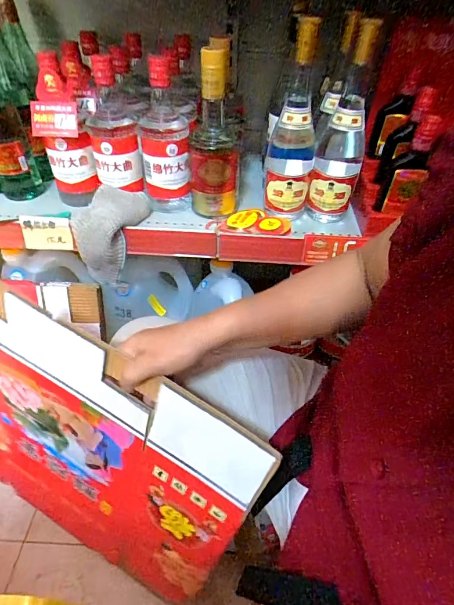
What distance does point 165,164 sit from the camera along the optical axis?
581mm

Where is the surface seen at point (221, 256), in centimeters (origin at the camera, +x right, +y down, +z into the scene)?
(-0.9, -7.3, 58.7)

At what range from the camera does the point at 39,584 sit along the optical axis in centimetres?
67.3

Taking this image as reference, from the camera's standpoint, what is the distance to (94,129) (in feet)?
1.82

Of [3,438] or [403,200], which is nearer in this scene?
[403,200]

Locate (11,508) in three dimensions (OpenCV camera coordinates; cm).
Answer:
(-46.8, 44.9, 79.3)

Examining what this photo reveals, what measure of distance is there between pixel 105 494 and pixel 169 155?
0.53 metres

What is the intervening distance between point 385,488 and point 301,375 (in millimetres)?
165

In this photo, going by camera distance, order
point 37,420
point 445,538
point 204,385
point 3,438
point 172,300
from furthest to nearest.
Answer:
point 172,300, point 3,438, point 37,420, point 204,385, point 445,538

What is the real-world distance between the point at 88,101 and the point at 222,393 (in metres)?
0.53

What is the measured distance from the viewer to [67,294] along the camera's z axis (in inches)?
26.48

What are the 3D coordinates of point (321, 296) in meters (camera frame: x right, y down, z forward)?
(0.104, -0.007, 0.405)

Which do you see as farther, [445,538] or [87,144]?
[87,144]

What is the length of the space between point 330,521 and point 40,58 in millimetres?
680

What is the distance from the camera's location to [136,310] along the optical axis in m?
0.72

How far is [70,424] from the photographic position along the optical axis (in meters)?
0.50

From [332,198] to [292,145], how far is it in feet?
0.39

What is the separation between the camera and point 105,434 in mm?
465

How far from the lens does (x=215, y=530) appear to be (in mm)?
445

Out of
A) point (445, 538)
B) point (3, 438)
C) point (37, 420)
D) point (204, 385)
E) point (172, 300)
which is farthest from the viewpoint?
point (172, 300)

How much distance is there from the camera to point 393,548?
336 millimetres

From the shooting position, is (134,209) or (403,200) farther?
(134,209)

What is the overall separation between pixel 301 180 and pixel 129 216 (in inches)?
11.07
